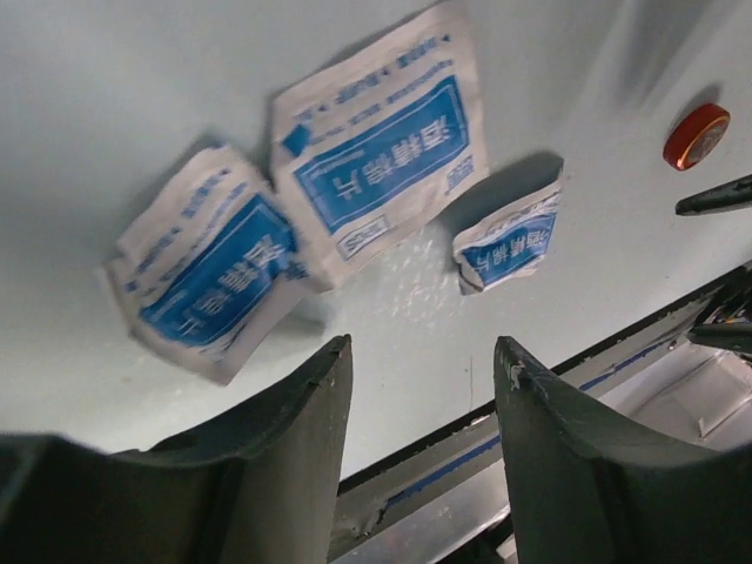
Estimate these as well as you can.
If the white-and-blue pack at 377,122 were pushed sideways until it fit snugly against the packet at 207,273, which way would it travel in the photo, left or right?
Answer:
Left.
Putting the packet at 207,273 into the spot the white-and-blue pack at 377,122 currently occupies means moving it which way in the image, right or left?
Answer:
Right.
